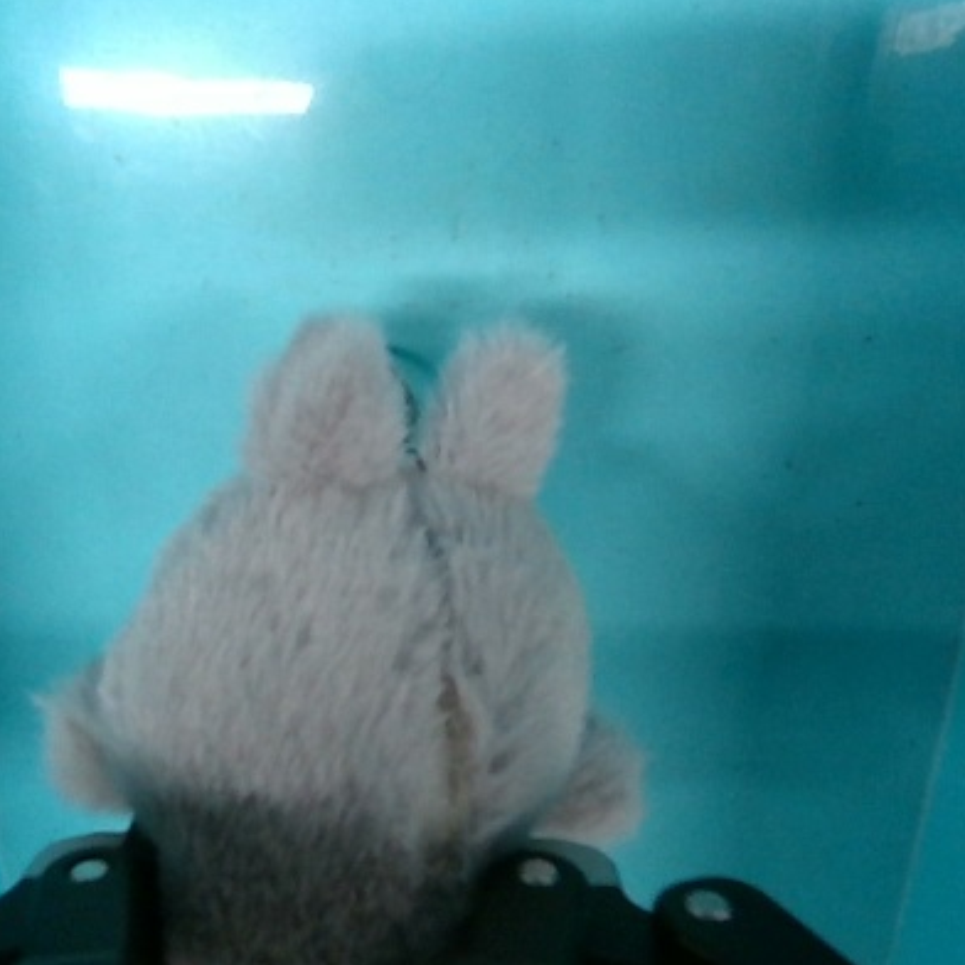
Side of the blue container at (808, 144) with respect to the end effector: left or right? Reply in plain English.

The blue container lies to the gripper's right.

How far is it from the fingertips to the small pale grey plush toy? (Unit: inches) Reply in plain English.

The straight-line distance between the gripper tips and the small pale grey plush toy is 2.2 in.

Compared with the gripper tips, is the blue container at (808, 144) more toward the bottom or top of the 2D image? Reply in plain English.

The blue container at (808, 144) is nearer the top of the 2D image than the gripper tips.

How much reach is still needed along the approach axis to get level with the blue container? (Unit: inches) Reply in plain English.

The gripper's remaining advance to be level with the blue container is 0.3 in.

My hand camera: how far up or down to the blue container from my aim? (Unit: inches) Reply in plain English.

Aligning the fingers with the blue container, as seen in the wrist camera, takes a vertical move of 4.6 in up.

